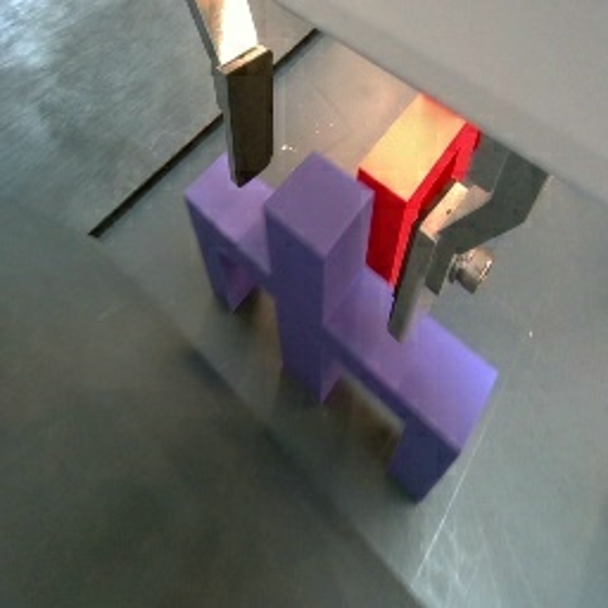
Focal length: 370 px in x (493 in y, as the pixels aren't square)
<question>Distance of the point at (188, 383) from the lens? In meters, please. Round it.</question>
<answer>0.19</answer>
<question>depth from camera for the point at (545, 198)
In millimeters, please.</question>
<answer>267</answer>
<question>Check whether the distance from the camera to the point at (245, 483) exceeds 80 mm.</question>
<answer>yep</answer>
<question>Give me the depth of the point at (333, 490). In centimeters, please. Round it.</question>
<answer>19</answer>
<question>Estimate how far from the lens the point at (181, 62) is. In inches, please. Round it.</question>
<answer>11</answer>
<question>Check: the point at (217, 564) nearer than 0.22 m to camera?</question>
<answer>yep</answer>
